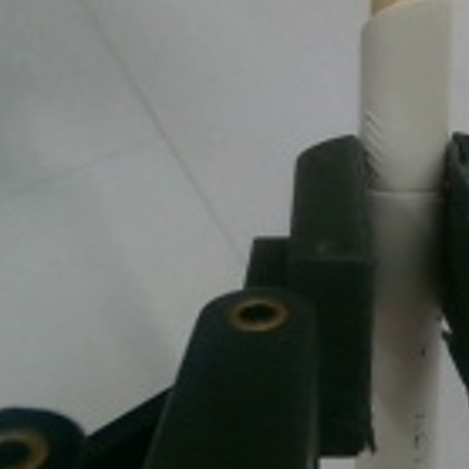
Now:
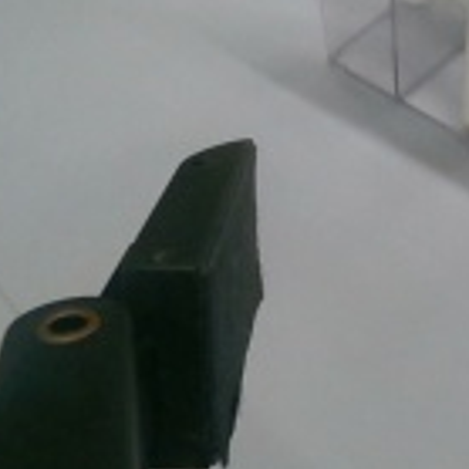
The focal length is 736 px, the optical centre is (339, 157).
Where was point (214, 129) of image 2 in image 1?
out of view
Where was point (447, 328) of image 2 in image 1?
out of view
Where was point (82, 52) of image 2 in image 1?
hidden
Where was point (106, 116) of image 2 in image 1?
hidden
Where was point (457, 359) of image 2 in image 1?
out of view
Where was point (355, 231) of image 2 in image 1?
out of view
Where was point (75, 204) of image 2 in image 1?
hidden
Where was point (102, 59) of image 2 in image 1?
hidden
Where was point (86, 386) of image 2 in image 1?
on the gripper
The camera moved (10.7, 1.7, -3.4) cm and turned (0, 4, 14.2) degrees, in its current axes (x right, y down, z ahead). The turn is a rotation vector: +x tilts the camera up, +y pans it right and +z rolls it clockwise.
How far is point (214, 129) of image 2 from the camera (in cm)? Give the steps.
Same point in image 1: out of view, so can't triangulate
Depth ≈ 29.7 cm
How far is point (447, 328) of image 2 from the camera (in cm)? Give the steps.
Same point in image 1: out of view, so can't triangulate
Depth ≈ 22.9 cm
